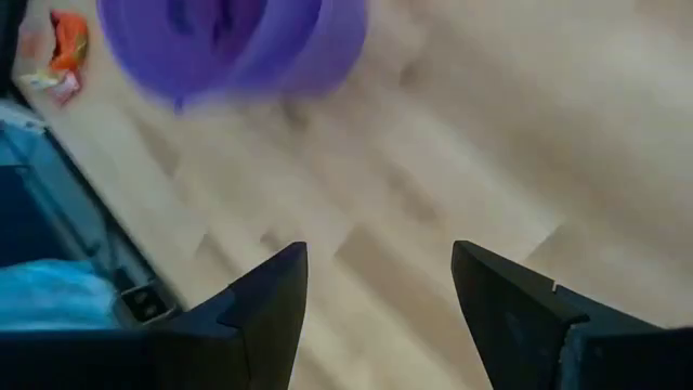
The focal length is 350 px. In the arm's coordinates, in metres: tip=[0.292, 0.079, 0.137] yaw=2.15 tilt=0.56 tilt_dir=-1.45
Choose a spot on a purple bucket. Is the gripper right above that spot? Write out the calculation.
Purple bucket: pixel (198, 48)
Where the gripper would land: (478, 201)
Error right in the picture ≈ -0.191 m
Error up in the picture ≈ 0.110 m
Picture right, in the arm's axes = (cos(yaw), sin(yaw)) = (cos(2.15), sin(2.15)) = (-0.547, 0.837)
Picture up, in the arm's axes = (-sin(yaw), cos(yaw)) = (-0.837, -0.547)
Move = error right * picture right + error up * picture up = -0.191 * (-0.547, 0.837) + 0.110 * (-0.837, -0.547) = (0.012, -0.220) m
New position = tip + move = (0.292, 0.079) + (0.012, -0.220) = (0.304, -0.141) m
Length of the move = sqrt(0.012^2 + (-0.220)^2) = 0.220 m
Lined up (within 0.02 m)? 0.220 >= 0.02, so no
